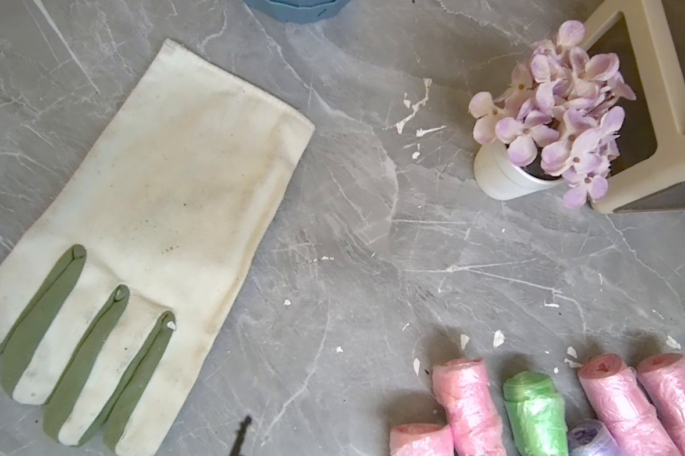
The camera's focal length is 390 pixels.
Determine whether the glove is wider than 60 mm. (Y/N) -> Y
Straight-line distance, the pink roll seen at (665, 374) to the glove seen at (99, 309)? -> 407 mm
